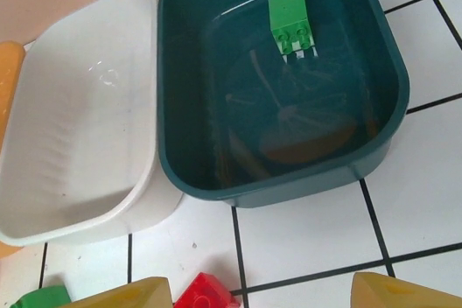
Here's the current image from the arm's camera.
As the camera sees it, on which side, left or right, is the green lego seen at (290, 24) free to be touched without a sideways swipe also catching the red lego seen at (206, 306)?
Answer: right
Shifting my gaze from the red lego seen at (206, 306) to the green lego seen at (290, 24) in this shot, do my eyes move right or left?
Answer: right
